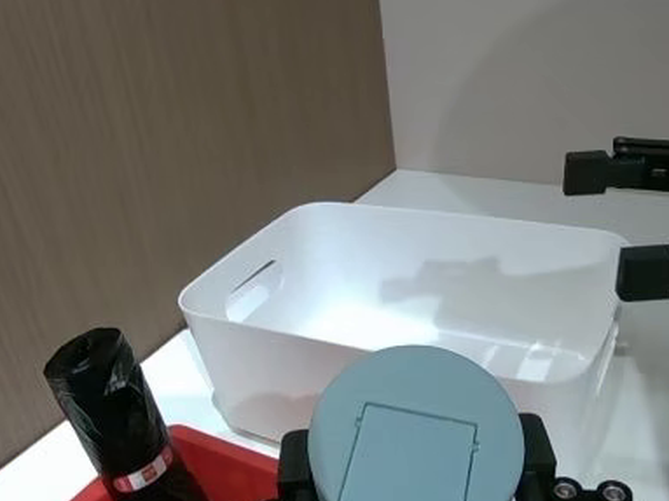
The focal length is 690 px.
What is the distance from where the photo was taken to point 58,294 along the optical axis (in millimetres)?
571

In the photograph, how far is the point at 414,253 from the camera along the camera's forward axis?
2.025ft

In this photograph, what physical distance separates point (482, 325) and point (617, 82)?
1.141 feet

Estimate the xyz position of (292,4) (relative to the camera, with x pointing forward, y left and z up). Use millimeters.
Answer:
(742, 45, 268)

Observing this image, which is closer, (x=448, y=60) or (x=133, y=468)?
(x=133, y=468)

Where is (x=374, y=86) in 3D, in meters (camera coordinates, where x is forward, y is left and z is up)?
(0.907, -0.054, 0.218)

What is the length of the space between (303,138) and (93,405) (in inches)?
19.57

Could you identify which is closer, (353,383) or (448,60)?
(353,383)

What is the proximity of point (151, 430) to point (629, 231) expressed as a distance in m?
0.567

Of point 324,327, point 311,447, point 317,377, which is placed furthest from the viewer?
point 324,327

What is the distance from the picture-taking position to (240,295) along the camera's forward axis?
1.959ft

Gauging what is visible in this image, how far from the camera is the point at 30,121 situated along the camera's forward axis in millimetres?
524

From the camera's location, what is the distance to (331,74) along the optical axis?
0.825 m

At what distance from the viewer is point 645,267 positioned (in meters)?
0.225

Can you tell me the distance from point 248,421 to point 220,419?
1.89 inches

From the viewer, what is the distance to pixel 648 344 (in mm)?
571

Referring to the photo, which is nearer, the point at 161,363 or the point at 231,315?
the point at 231,315

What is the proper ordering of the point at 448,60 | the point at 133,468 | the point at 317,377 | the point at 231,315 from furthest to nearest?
the point at 448,60
the point at 231,315
the point at 317,377
the point at 133,468

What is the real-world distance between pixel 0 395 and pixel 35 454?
6.3cm

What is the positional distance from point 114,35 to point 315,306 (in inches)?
11.63

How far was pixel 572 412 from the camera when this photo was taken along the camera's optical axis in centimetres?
40.3

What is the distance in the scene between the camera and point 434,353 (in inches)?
6.69

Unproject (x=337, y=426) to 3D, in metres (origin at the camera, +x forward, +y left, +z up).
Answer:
(0.162, -0.001, -0.041)
